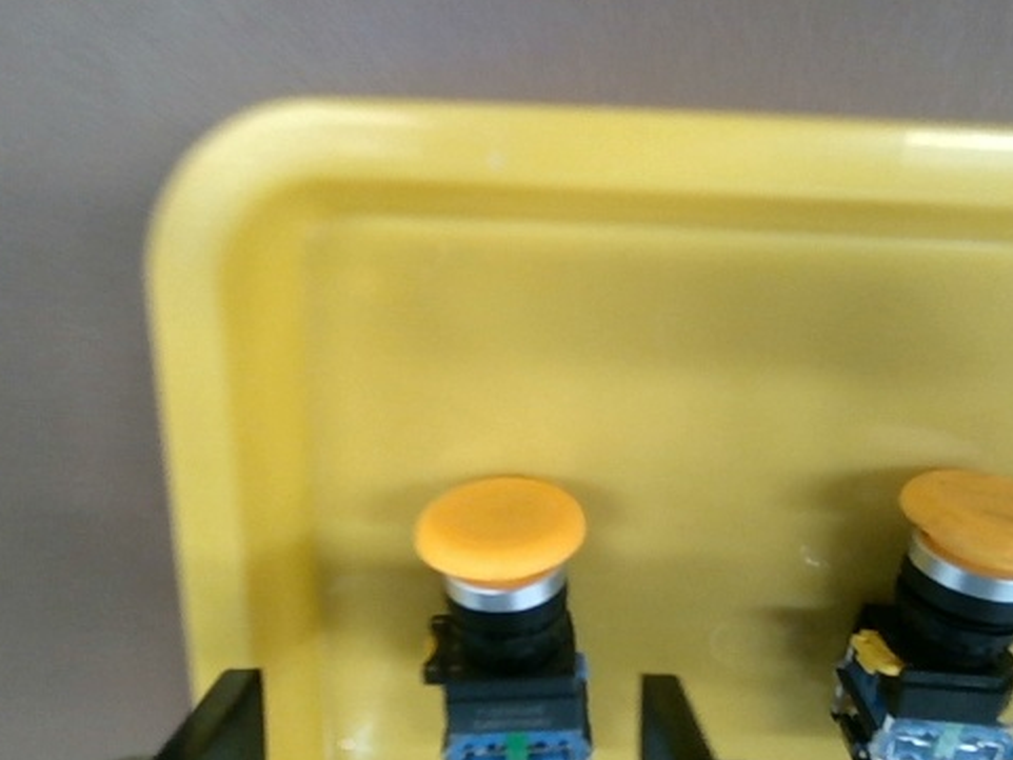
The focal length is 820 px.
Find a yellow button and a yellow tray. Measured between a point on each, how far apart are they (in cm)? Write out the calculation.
Yellow button: pixel (495, 533), depth ≈ 18.2 cm
Yellow tray: pixel (725, 325), depth ≈ 19.2 cm
Difference across the image ≈ 7.2 cm
Depth difference = 19.2 - 18.2 = 1.0 cm
Distance = √(difference across the image² + depth difference²) = √(7.2² + 1.0²) = 7.3 cm
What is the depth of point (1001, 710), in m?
0.19
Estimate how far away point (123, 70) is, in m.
0.18
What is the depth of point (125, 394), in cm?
20.0
